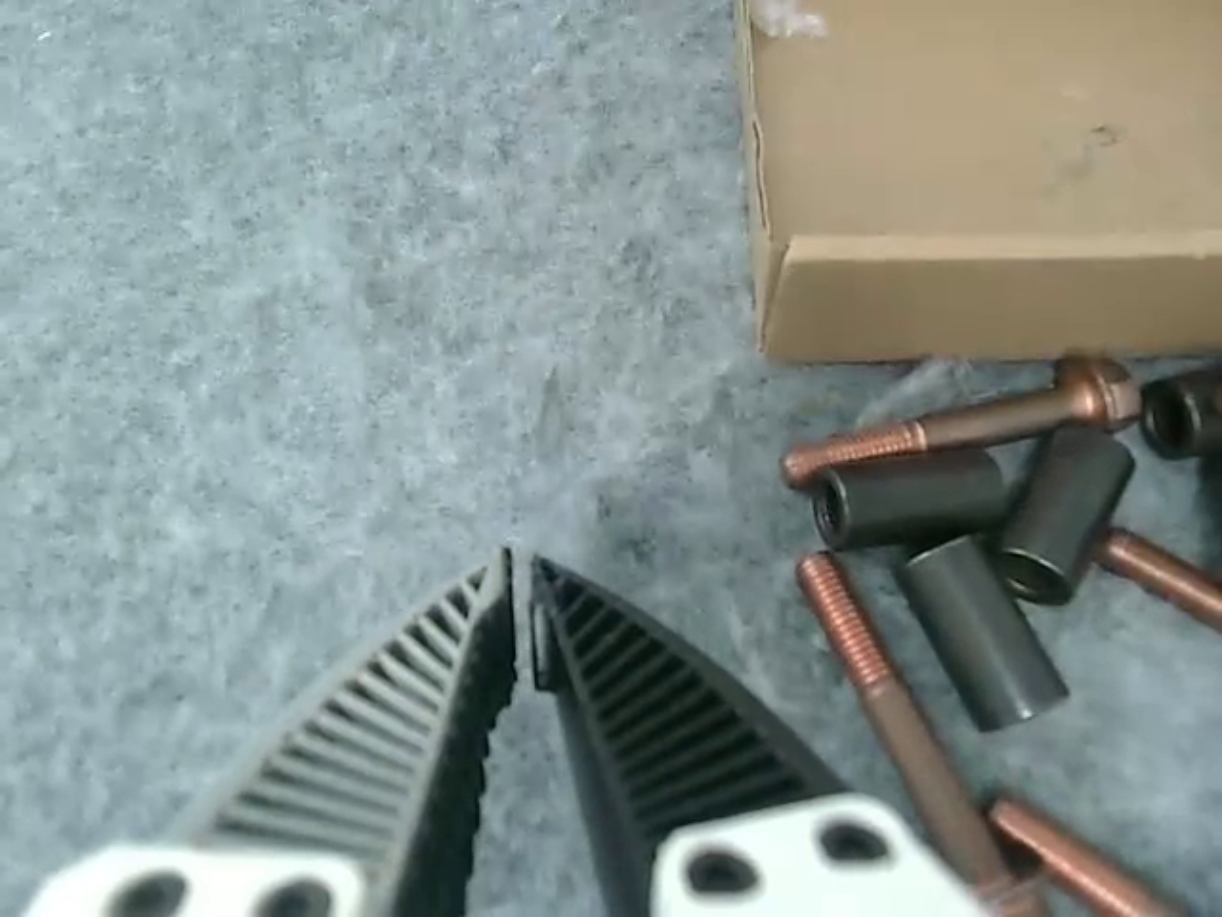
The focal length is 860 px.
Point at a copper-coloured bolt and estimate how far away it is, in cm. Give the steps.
Pixel: (1093, 392)
Edges: (791, 449), (1134, 385)
Apparent size = √((1134 - 791)² + (449 - 385)²) = 349 px
Real size ≈ 7.1 cm
Distance from the camera = focal length × real size / apparent size = 860 × 7.1 / 349 = 17.5 cm
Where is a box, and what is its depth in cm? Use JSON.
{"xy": [986, 176], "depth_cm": 22.0}
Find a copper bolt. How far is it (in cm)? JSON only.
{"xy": [940, 793], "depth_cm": 15.2}
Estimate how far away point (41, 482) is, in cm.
19.8
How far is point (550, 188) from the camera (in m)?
0.225
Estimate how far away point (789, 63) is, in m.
0.241
